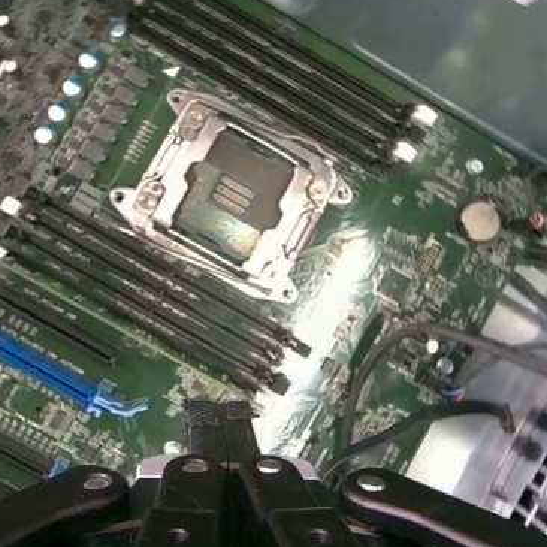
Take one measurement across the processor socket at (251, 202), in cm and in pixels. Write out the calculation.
Physical span ≈ 8.4 cm
Edge pixels: (159, 152), (311, 235)
Span in pixels = √((311 - 159)² + (235 - 152)²) = 173 px
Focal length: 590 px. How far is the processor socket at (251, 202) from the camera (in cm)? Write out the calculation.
Depth = focal length × physical span / span in pixels = 590 × 8.4 / 173 = 28.6 cm
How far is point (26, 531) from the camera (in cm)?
8.5
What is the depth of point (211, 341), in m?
0.284
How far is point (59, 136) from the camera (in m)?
0.286
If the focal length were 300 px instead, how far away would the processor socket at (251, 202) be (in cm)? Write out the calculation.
Depth = focal length × physical span / span in pixels = 300 × 8.4 / 173 = 14.6 cm
